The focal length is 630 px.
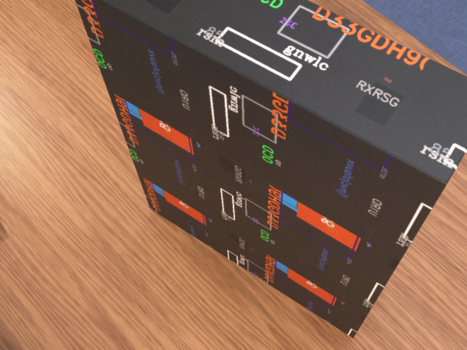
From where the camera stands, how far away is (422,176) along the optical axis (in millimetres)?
257

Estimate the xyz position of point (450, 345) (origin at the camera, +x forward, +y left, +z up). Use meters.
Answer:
(0.489, -0.168, -0.132)

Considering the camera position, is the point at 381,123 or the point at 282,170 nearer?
the point at 381,123

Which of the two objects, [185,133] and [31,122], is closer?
[185,133]

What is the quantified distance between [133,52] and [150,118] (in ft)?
0.213

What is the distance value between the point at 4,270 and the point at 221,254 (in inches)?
7.18

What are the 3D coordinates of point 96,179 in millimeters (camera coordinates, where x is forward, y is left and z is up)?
(565, 122, -4)

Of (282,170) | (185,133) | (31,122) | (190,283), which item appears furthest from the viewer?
(31,122)

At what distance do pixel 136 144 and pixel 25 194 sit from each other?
0.174 metres

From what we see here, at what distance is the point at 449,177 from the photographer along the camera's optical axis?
0.832 feet

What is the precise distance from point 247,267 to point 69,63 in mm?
278

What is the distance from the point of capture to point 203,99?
12.64 inches

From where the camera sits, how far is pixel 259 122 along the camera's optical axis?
305 mm

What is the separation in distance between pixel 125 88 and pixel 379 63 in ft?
0.514

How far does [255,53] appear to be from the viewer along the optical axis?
0.933ft

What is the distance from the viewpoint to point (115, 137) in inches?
22.99

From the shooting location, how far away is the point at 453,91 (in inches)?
10.70

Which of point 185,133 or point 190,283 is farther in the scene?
point 190,283

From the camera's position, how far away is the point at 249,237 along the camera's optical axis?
450 mm

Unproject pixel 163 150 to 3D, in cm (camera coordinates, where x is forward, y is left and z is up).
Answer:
(41.4, 4.6, 1.6)

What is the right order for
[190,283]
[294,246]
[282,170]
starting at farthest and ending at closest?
[190,283] > [294,246] > [282,170]

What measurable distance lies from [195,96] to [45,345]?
27.8cm

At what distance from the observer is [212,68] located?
291 mm
